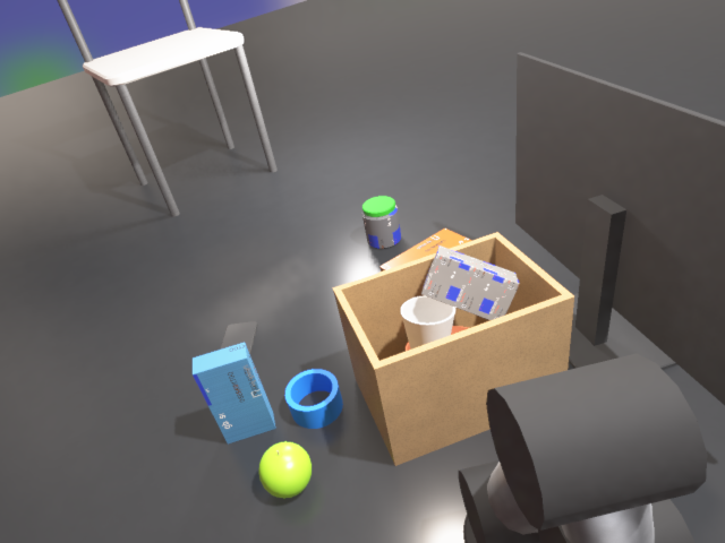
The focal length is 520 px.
Question: Which object, the jar at x=381, y=222 or the monitor at x=667, y=230, has more distance to the camera?
Answer: The jar.

Question: How far away from the viewer does the box at x=470, y=284 sit?
Answer: 0.795 m.

Question: what's the real distance the box at x=470, y=284 to the spot at pixel x=714, y=157
Answer: 0.334 m.

